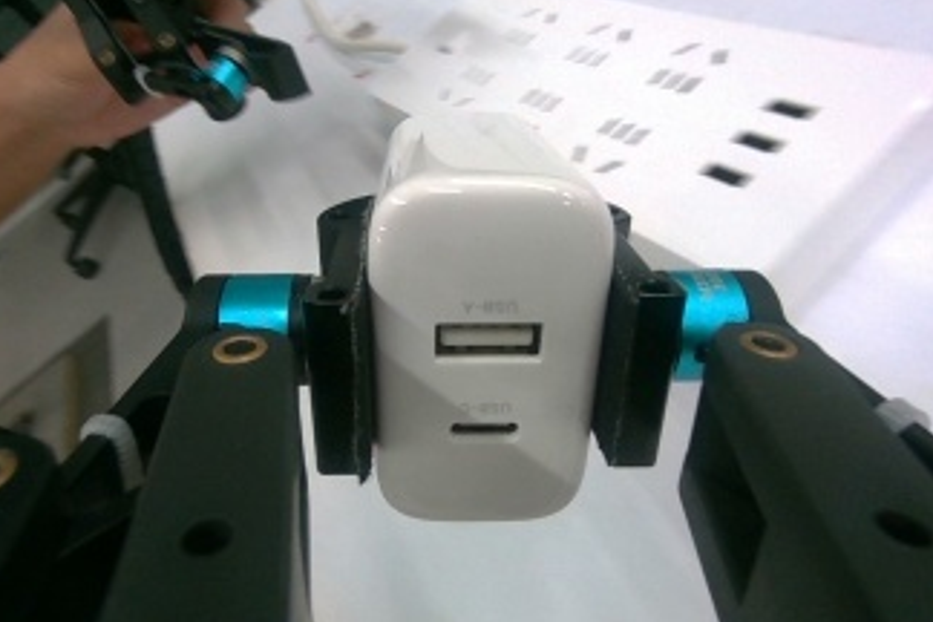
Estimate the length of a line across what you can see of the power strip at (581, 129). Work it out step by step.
Actual size ≈ 21.2 cm
Edges: (374, 91), (906, 189)
Apparent size = √((906 − 374)² + (189 − 91)²) = 541 px
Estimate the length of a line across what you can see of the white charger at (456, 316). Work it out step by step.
Actual size ≈ 3.2 cm
Edges: (375, 316), (603, 316)
Apparent size = 603 − 375 = 228 px
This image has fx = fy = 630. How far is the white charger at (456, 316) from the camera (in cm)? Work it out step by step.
Distance = focal length × actual size / apparent size = 630 × 3.2 / 228 = 8.8 cm
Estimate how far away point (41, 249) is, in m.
2.282
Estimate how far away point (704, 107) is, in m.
0.197
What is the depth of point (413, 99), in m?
0.284
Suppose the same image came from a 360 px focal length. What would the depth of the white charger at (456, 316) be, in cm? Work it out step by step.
Distance = focal length × actual size / apparent size = 360 × 3.2 / 228 = 5.1 cm
